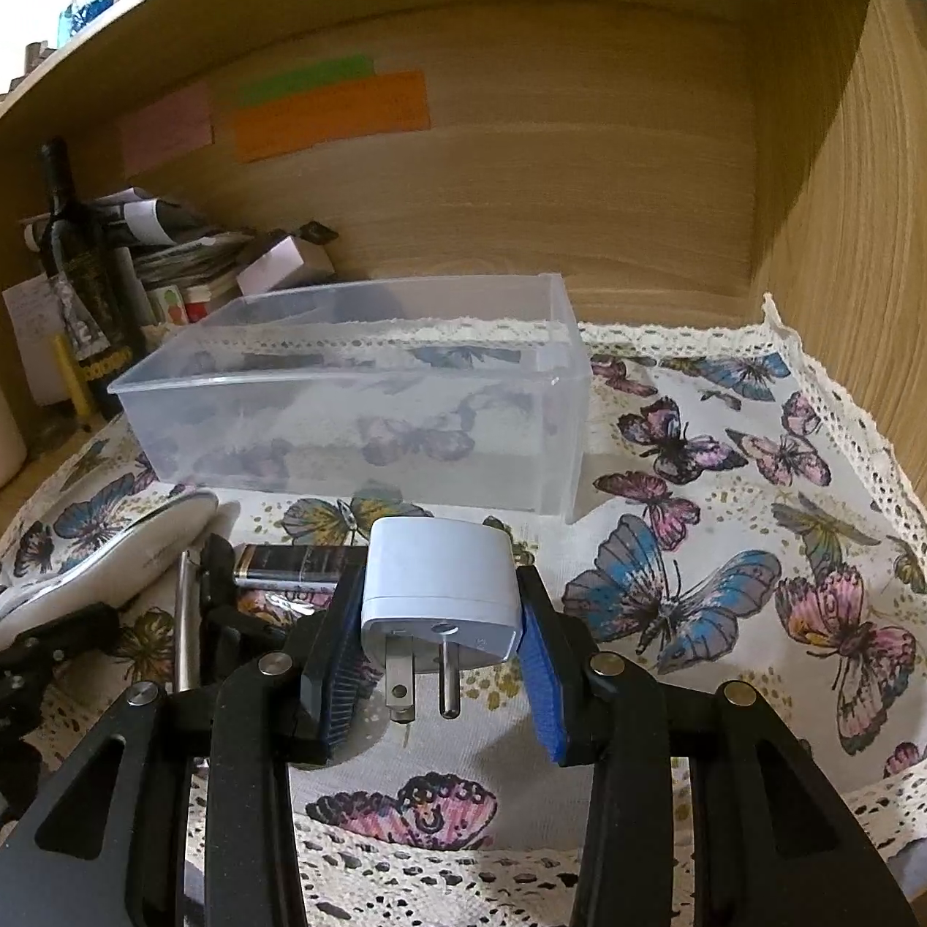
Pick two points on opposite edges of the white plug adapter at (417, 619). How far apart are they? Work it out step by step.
Physical size ≈ 3.6 cm
Edge pixels: (361, 619), (521, 619)
Size in the image = 521 − 361 = 160 px
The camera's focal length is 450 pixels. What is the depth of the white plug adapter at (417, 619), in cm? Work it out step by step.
Depth = focal length × physical size ÷ size in the image = 450 × 3.6 ÷ 160 = 10.1 cm
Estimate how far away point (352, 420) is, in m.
0.196
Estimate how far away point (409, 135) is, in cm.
33.8
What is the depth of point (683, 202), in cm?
32.4
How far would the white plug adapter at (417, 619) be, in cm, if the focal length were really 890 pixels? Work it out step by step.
Depth = focal length × physical size ÷ size in the image = 890 × 3.6 ÷ 160 = 20.0 cm
